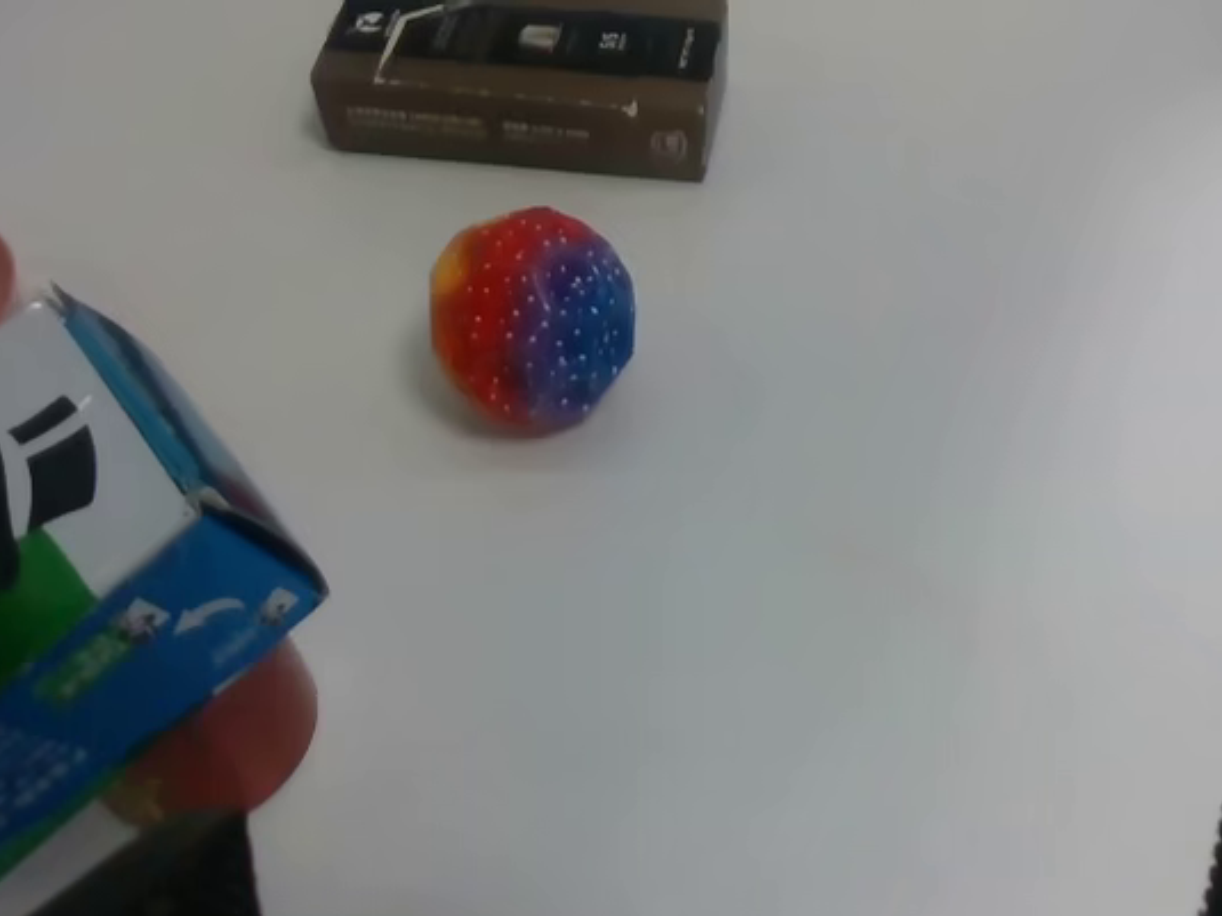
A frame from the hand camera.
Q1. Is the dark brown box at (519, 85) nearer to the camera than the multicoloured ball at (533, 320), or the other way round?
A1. The multicoloured ball.

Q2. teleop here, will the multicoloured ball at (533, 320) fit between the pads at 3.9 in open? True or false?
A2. True

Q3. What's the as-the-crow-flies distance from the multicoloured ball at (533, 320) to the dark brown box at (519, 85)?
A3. About 11.5 cm, straight-line.

